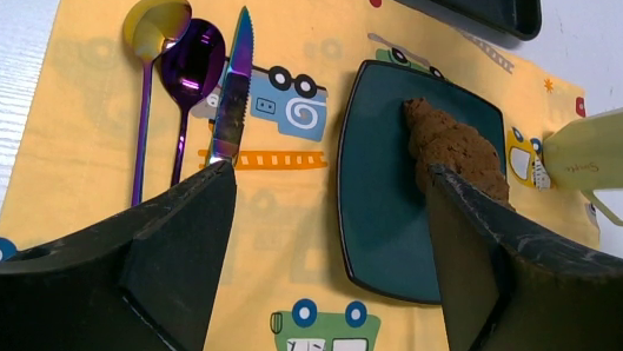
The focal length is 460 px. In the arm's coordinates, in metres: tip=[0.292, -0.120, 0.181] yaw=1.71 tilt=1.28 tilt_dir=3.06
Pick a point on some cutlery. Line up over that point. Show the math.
Cutlery: pixel (190, 93)
Spot straight below the gripper: (175, 219)
Error right in the image: about -0.004 m
Error up in the image: about 0.075 m
Image right, in the arm's axes = (cos(yaw), sin(yaw)) = (cos(1.71), sin(1.71)) = (-0.139, 0.990)
Image up, in the arm's axes = (-sin(yaw), cos(yaw)) = (-0.990, -0.139)
Move = error right * image right + error up * image up = -0.004 * (-0.139, 0.990) + 0.075 * (-0.990, -0.139) = (-0.074, -0.014) m
Target = tip + move = (0.292, -0.120) + (-0.074, -0.014) = (0.218, -0.134) m
Distance to move = sqrt((-0.074)^2 + (-0.014)^2) = 0.075 m
Lined up already (within 0.02 m)? 0.075 >= 0.02, so no
